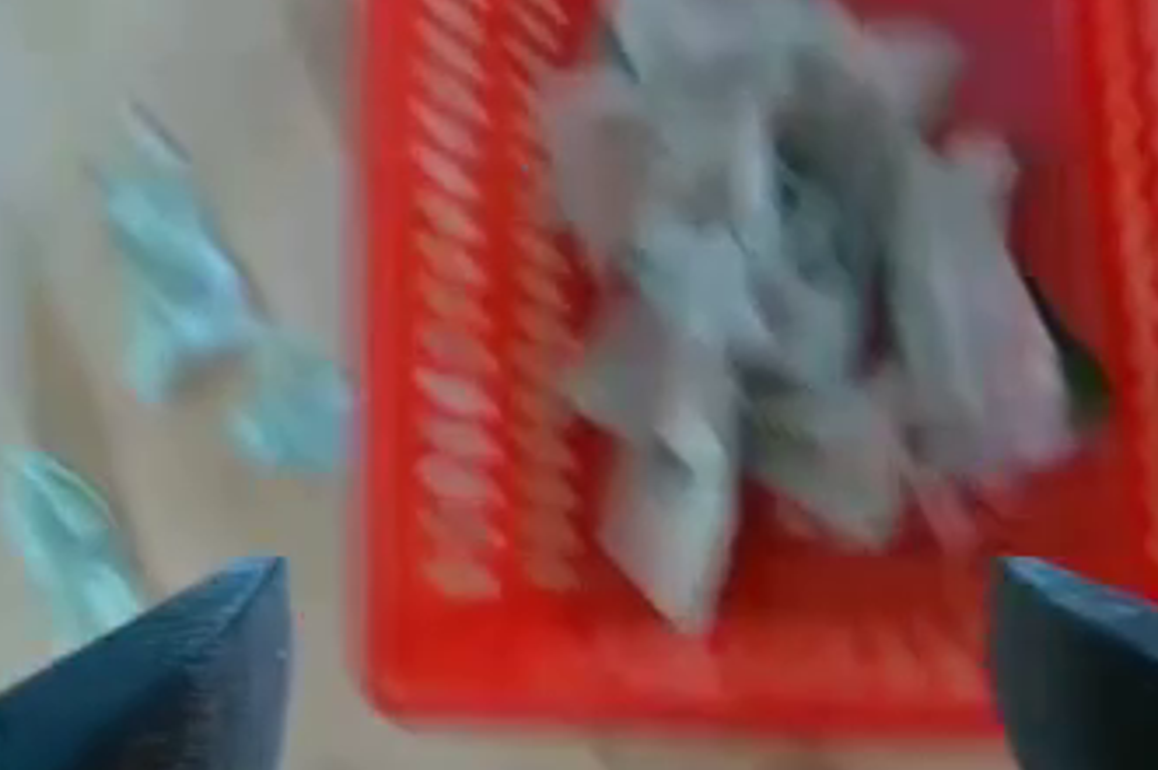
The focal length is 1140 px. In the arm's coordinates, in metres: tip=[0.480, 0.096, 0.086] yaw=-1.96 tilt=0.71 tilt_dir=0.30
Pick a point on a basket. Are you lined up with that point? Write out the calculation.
Basket: pixel (425, 299)
Spot straight below the gripper: (866, 599)
Error right in the image ≈ -0.054 m
Error up in the image ≈ 0.045 m
Image right, in the arm's axes = (cos(yaw), sin(yaw)) = (cos(-1.96), sin(-1.96)) = (-0.379, -0.925)
Image up, in the arm's axes = (-sin(yaw), cos(yaw)) = (0.925, -0.379)
Move = error right · image right + error up · image up = -0.054 · (-0.379, -0.925) + 0.045 · (0.925, -0.379) = (0.062, 0.033) m
Target = tip + move = (0.480, 0.096) + (0.062, 0.033) = (0.542, 0.129) m
Length of the move = √(0.062² + 0.033²) = 0.070 m
Lined up (within 0.02 m)? 0.070 ≥ 0.02, so no
